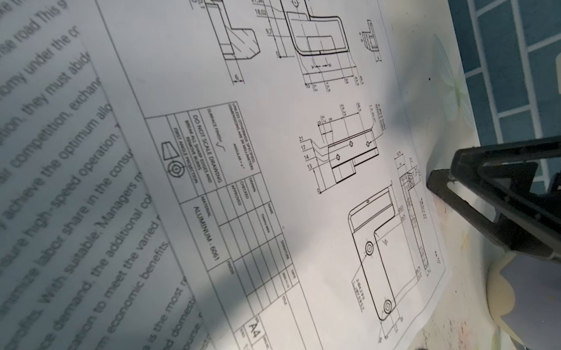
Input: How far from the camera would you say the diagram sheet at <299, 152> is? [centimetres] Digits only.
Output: 14.1
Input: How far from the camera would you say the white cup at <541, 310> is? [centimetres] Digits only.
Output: 23.8
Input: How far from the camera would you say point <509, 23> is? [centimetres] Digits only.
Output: 33.3
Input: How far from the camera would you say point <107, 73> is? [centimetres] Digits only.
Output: 9.7
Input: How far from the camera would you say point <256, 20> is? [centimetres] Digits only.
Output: 13.7
